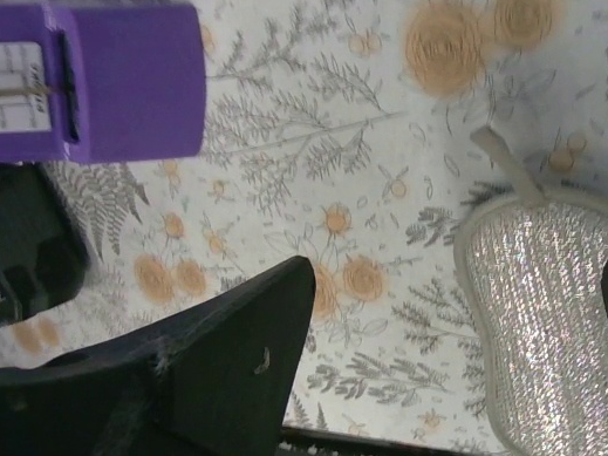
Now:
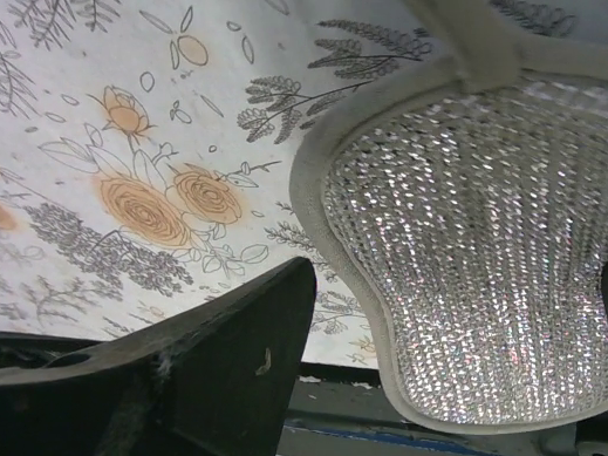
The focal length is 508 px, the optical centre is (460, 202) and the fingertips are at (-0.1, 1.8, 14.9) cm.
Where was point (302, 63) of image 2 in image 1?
[457, 201]
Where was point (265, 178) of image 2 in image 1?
[408, 268]
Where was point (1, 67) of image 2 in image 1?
[277, 186]
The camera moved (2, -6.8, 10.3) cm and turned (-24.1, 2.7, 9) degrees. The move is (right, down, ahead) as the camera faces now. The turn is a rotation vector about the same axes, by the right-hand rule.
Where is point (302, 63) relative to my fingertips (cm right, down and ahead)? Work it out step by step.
Match in image 1: (457, 201)
Lens distortion: small
Without the rotation = (457, 201) rotated by (24.1, -2.7, -9) degrees = (413, -23)
Disparity in x = 413 - 302 = 111 px
Pixels from centre = 413 - 460 = -47 px
Depth = (focal length · move right - pixels from centre · move ahead) / disparity = (508 · 2 - (-47) · 10.3) / 111 = (1016 - (-484.1)) / 111 = 1500.1 / 111 = 13.5 cm
Right of the camera = (x - centre x) · depth / focal length = (302 - 460) · 13.5 / 508 = -4.2 cm
Down from the camera = (y - centre y) · depth / focal length = (63 - 202) · 13.5 / 508 = -3.7 cm
From the fingertips = (right, down, depth) - fingertips = (-4.2, -3.7, 13.5) - (-0.1, 1.8, 14.9) = (-4.1, -5.5, -1.4) cm
Between the fingers? no
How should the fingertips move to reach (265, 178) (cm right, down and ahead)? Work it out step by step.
Match in image 1: (408, 268)
Lens distortion: small
Without the rotation = (408, 268) rotated by (24.1, -2.7, -9) degrees = (375, 60)
Disparity in y = 60 - 178 = -118 px
Pixels from centre = 60 - 202 = -142 px
Depth = (focal length · move down - pixels from centre · move ahead) / disparity = (508 · (-6.8) - (-142) · 10.3) / (-118) = (-3454.4 - (-1462.6)) / (-118) = -1991.8 / (-118) = 16.9 cm
Right of the camera = (x - centre x) · depth / focal length = (265 - 460) · 16.9 / 508 = -6.5 cm
Down from the camera = (y - centre y) · depth / focal length = (178 - 202) · 16.9 / 508 = -0.8 cm
From the fingertips = (right, down, depth) - fingertips = (-6.5, -0.8, 16.9) - (-0.1, 1.8, 14.9) = (-6.4, -2.6, 2.0) cm
Between the fingers? no
